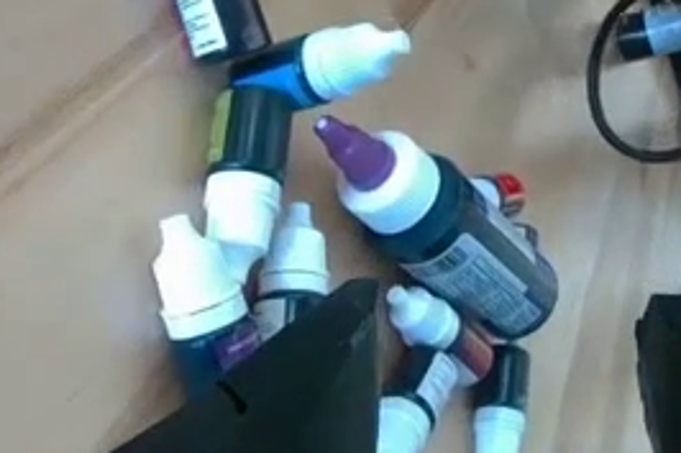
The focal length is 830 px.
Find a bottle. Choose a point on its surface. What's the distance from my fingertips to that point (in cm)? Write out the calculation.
Where the fingertips would meet: at (518, 318), depth ≈ 11.0 cm
Bottle: at (410, 195), depth ≈ 19.7 cm
Forward = object depth - fingertip depth = 19.7 - 11.0 = 8.7 cm
Right of the fingertips ≈ -1.7 cm
Down from the fingertips ≈ -1.4 cm
Straight-line distance = √(forward² + right² + down²) = √(8.7² + (-1.7)² + (-1.4)²) = 9.0 cm
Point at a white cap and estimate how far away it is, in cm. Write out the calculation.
Pixel: (346, 52)
Opposite edges: (303, 73), (408, 38)
Apparent size = √((408 - 303)² + (73 - 38)²) = 111 px
Actual size ≈ 2.3 cm
Distance from the camera = focal length · actual size / apparent size = 830 · 2.3 / 111 = 17.2 cm
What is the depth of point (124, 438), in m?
0.141
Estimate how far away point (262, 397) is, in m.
0.071
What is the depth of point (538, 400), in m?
0.285
